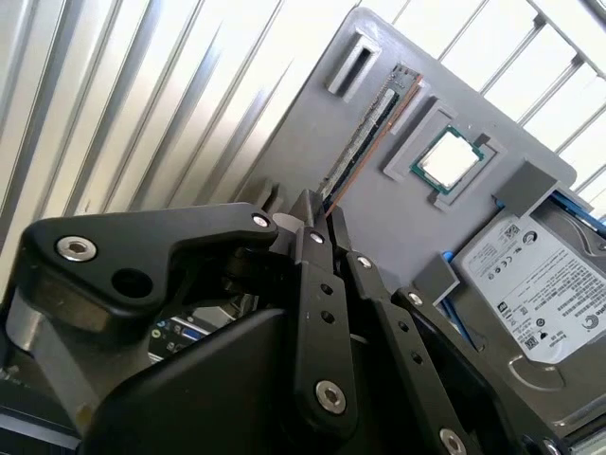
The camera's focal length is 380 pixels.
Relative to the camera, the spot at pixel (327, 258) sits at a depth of 11.2 cm.
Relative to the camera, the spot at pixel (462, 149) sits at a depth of 25.1 cm.
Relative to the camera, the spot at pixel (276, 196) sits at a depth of 26.9 cm.
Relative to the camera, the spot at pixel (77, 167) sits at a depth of 27.0 cm.
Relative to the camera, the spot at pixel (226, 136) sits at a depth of 26.0 cm.
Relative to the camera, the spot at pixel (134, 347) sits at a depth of 6.6 cm.
